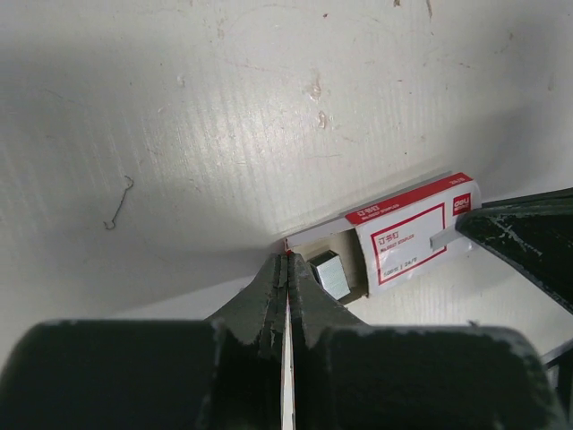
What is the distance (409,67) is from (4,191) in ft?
0.538

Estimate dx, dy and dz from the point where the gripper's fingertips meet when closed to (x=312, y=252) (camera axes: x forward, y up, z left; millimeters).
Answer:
(5, 3, -11)

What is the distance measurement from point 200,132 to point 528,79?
177 mm

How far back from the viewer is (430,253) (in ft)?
0.552

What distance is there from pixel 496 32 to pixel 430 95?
0.164 feet

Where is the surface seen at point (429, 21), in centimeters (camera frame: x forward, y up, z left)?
(15.6, 8.9, -6.4)

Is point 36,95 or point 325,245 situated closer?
point 36,95

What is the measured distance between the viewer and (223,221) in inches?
5.50

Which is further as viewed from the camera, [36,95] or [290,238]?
[290,238]

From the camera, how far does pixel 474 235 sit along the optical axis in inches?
6.58

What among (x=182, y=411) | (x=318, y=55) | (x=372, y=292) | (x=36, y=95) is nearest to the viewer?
(x=182, y=411)

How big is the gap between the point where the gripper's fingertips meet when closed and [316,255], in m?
0.015

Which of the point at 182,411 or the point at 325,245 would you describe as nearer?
the point at 182,411

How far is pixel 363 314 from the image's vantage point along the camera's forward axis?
177mm

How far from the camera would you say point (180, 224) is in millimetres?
134

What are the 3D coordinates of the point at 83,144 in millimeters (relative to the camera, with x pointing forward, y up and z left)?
(116, 25, 68)

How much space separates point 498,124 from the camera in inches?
7.29

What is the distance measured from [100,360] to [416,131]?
6.50 inches

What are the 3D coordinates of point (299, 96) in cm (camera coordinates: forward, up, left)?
(14.1, 4.9, -0.5)

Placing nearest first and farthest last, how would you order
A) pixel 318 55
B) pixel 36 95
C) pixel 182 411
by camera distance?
pixel 182 411 → pixel 36 95 → pixel 318 55

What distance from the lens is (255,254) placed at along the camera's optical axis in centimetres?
14.8

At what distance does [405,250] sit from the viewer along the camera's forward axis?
162 millimetres

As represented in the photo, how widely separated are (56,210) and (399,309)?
16.2 cm

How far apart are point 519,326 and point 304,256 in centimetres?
17.5

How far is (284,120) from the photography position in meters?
0.141

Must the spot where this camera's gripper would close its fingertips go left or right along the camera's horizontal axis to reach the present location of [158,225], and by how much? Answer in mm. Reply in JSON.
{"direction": "left", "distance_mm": 48}

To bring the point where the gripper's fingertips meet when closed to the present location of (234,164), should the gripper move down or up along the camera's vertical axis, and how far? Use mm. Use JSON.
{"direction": "up", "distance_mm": 39}
